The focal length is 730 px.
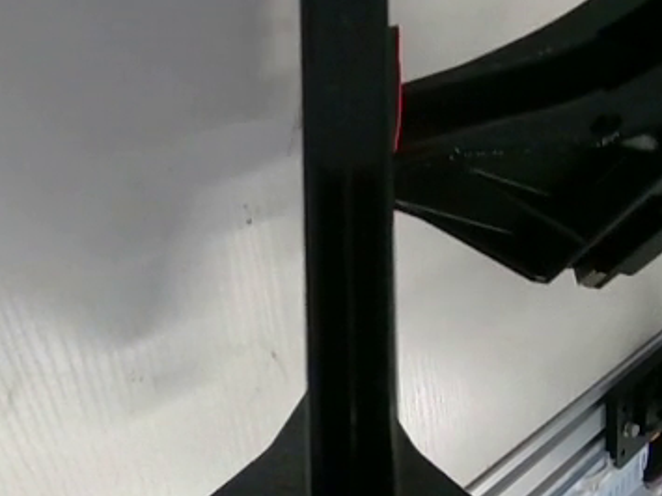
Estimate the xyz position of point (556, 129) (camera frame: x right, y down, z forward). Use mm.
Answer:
(68, -35, 221)

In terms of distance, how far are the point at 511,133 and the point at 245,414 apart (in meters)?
0.163

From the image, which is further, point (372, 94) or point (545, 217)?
point (545, 217)

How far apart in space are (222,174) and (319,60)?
8.17 inches

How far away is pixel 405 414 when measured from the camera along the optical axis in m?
0.381

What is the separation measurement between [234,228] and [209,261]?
1.7 centimetres

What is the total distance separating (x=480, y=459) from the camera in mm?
438

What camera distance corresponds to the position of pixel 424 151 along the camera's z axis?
23.3 centimetres

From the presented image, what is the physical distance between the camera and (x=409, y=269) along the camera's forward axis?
367 millimetres

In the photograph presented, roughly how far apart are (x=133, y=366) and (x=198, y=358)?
0.092 ft

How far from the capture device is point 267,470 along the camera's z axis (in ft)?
0.315

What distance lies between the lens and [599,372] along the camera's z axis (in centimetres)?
53.1

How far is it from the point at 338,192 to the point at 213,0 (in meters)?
0.214

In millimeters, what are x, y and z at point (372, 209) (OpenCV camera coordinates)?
(4, -4, 79)

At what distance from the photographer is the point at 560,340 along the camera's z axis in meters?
0.481

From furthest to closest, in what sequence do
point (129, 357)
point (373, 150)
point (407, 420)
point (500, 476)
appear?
point (500, 476)
point (407, 420)
point (129, 357)
point (373, 150)

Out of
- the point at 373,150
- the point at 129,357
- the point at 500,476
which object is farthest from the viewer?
the point at 500,476

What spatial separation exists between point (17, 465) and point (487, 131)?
0.624 ft

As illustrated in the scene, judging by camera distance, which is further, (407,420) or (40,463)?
(407,420)

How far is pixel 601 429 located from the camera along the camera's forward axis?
0.544 m

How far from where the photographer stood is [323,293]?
78mm

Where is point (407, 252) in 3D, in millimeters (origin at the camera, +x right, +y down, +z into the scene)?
(38, 3, 364)

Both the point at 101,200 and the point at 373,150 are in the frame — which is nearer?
the point at 373,150
